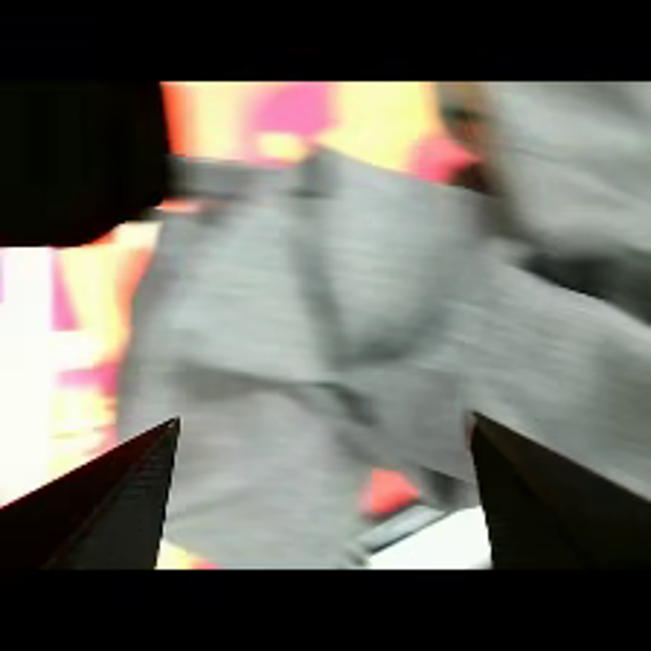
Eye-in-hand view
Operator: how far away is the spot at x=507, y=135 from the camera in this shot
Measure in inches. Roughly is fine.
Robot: 17 in.
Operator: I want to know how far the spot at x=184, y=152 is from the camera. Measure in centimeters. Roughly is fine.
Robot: 38 cm.
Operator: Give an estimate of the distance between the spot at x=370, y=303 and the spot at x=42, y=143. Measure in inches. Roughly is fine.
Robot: 8 in.
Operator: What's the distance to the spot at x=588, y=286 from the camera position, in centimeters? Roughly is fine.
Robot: 46 cm.
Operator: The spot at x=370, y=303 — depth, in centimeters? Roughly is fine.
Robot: 42 cm.
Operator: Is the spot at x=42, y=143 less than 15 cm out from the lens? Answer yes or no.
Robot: No.
